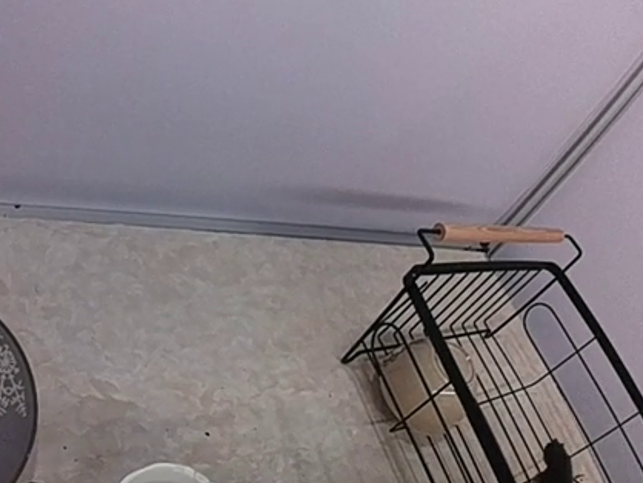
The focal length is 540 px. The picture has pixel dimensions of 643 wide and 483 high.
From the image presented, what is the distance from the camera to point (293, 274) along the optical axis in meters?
0.665

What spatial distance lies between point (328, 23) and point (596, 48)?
0.428 m

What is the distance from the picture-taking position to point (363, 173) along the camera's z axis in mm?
722

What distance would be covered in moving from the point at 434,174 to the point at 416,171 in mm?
37

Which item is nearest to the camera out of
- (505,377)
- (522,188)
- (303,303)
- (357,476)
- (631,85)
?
(357,476)

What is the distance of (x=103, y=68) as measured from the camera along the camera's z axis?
18.35 inches

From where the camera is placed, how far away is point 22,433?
33.7cm

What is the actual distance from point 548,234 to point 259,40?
1.349ft

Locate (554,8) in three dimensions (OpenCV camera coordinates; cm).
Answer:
(29.7, -29.1, 60.1)

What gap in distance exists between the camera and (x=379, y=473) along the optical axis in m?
0.527

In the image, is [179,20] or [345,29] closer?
[179,20]

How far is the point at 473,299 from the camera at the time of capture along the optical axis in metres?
0.805

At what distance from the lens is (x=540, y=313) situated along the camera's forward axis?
848 mm

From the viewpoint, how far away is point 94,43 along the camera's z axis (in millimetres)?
443

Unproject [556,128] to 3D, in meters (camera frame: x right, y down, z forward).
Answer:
(0.374, -0.178, 0.799)

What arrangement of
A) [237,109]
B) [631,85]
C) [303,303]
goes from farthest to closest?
[631,85]
[303,303]
[237,109]

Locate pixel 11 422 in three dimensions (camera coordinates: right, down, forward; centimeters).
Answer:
(-22.7, 13.4, 34.0)

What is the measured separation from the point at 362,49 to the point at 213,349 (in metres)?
0.352

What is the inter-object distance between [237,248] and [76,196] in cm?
20.1

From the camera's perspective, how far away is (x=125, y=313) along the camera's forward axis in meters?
0.510

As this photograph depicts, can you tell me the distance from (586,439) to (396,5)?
66.8 cm

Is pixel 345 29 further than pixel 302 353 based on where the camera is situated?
No

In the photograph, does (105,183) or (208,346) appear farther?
(105,183)
